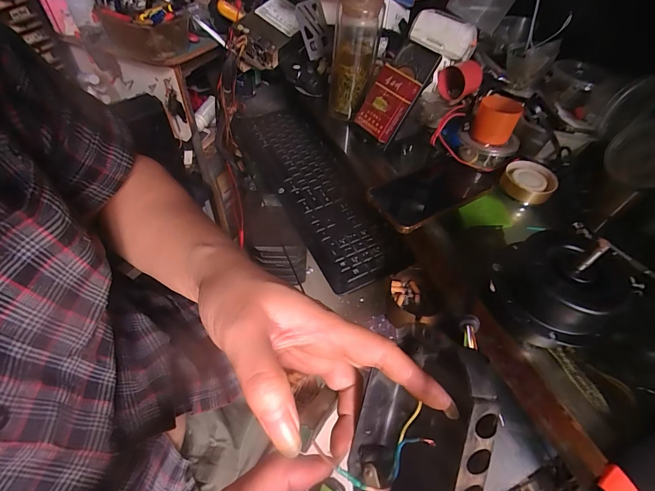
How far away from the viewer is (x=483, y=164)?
1.622ft

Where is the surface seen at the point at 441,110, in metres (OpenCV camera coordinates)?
(0.167, -0.200, 0.504)

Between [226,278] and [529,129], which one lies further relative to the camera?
[529,129]

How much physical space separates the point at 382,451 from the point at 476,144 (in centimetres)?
40.5

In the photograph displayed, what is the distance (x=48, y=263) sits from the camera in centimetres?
23.0

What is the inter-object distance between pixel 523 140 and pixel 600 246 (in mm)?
273

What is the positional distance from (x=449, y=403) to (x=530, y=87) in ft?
1.692

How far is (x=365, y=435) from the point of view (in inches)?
9.25

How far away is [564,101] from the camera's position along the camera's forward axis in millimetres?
489

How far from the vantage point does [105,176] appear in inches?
11.67

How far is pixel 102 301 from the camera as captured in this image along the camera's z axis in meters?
0.279

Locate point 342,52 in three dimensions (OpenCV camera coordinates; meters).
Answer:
(0.023, -0.298, 0.518)

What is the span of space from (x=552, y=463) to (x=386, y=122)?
1.499ft

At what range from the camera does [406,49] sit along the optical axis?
0.507 metres

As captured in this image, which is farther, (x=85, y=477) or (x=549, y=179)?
(x=549, y=179)

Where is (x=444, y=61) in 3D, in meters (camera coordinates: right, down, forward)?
(0.170, -0.270, 0.497)

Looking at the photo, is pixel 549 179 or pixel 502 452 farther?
pixel 549 179

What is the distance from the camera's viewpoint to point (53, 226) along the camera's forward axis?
8.69 inches

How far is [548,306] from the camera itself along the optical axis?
1.000 feet

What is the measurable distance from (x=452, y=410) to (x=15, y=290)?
0.935 ft

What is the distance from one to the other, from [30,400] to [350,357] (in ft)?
0.698

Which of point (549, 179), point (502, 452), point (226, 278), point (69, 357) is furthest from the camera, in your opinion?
point (549, 179)

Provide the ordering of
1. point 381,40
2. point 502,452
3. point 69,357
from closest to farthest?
point 69,357 → point 502,452 → point 381,40
